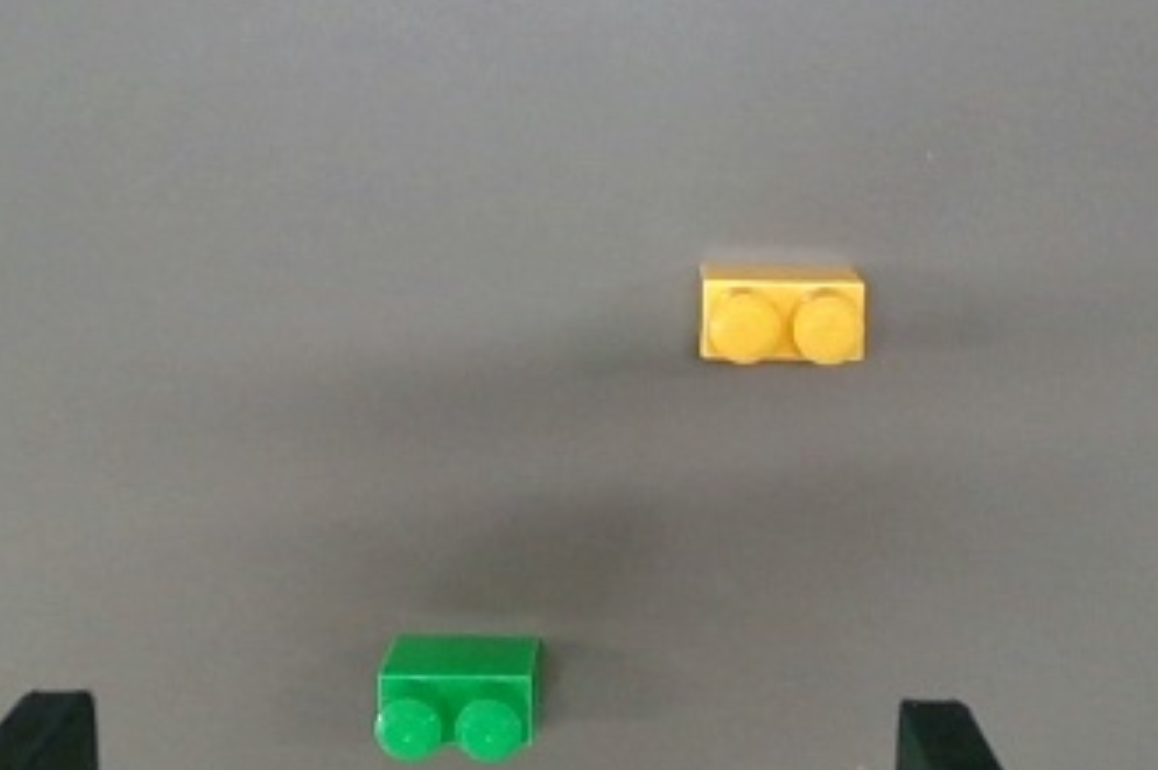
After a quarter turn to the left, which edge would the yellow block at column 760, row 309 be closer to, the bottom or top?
Top.
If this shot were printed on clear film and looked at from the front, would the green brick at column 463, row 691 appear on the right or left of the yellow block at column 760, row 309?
Left.
